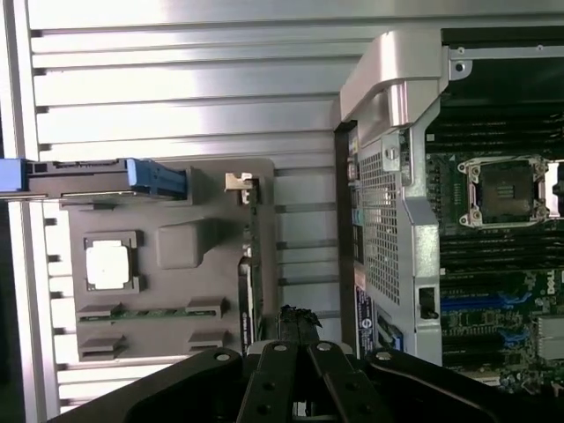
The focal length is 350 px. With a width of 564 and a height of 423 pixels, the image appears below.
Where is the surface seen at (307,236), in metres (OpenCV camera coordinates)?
(0.029, 0.023, 0.380)

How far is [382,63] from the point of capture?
0.214m

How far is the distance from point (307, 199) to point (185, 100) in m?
0.170

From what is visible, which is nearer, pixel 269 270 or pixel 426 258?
pixel 426 258

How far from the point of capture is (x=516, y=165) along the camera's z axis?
362 mm

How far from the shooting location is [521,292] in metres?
0.369

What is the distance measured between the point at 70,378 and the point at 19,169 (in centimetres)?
27.4

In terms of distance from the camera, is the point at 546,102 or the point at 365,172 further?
the point at 546,102

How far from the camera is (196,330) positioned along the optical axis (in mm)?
371

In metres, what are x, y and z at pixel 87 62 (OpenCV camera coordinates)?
(-0.208, -0.165, 0.369)

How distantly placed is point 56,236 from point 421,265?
36.6cm

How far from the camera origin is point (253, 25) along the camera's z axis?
0.370m

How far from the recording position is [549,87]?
0.304 m

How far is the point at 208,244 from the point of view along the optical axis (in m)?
0.302

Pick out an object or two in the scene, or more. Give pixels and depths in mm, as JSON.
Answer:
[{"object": "holder", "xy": [176, 242], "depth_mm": 230}, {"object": "gpu", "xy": [247, 274], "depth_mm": 299}]

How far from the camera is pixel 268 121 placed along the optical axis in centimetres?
37.5

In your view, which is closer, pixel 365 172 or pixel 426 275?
pixel 426 275

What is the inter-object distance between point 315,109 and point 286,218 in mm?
122
